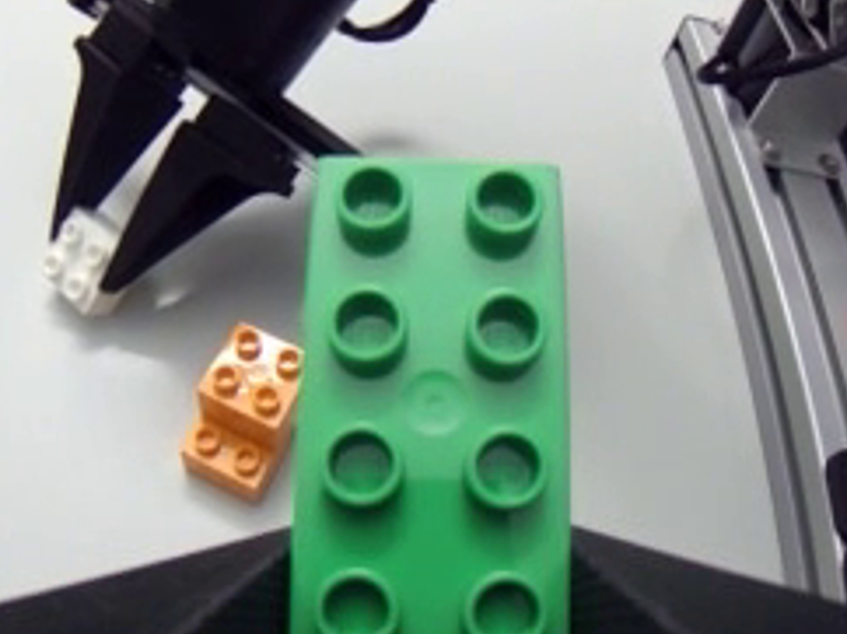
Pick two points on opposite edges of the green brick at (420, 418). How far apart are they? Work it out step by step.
Physical size ~ 3.1 cm
Opposite edges: (299, 418), (565, 418)
Size in the image = 565 - 299 = 266 px
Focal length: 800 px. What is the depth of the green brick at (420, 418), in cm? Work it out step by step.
Depth = focal length * physical size / size in the image = 800 * 3.1 / 266 = 9.3 cm
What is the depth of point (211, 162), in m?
0.261
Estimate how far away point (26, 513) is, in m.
0.263
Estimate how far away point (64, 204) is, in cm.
29.1
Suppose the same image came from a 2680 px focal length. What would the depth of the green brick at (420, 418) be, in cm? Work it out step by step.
Depth = focal length * physical size / size in the image = 2680 * 3.1 / 266 = 31.2 cm
